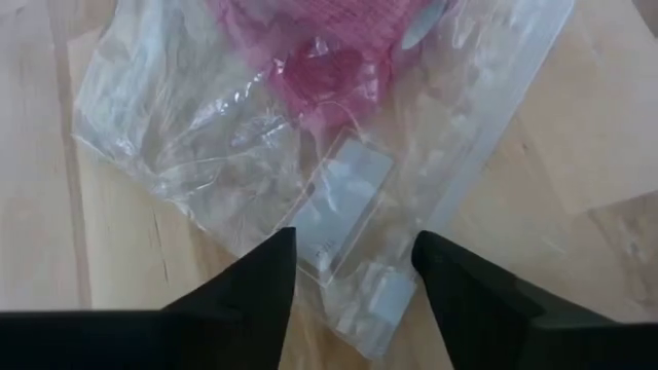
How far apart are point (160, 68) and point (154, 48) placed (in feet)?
0.035

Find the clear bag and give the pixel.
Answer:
[339, 195]

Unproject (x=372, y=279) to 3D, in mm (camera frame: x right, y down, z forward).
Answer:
(14, 30, 107)

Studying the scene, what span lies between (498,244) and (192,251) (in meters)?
0.105

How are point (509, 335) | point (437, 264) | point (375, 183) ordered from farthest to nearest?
point (375, 183) → point (437, 264) → point (509, 335)

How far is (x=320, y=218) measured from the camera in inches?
4.51

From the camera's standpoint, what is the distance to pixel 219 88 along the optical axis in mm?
133

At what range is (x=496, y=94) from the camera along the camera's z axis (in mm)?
109

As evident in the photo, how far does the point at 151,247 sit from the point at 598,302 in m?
0.149

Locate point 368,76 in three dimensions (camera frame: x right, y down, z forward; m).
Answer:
(0.013, -0.039, 0.119)

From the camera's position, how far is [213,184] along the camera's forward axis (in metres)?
0.126

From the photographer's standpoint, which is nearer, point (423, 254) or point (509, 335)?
point (509, 335)

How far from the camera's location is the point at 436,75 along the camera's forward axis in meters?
0.114

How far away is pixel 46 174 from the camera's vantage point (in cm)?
14.5

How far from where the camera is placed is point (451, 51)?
4.52 inches

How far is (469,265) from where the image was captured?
8.0 cm

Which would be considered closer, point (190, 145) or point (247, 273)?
point (247, 273)

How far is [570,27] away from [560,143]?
40 millimetres
